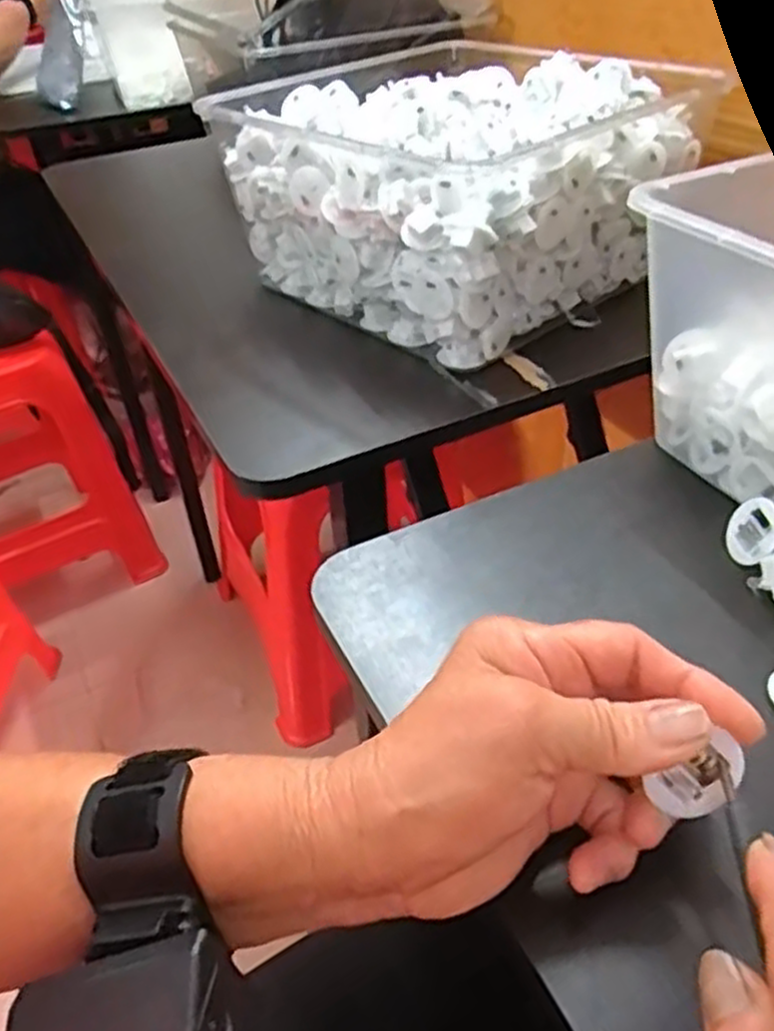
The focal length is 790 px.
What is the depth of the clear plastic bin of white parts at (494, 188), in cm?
64.1
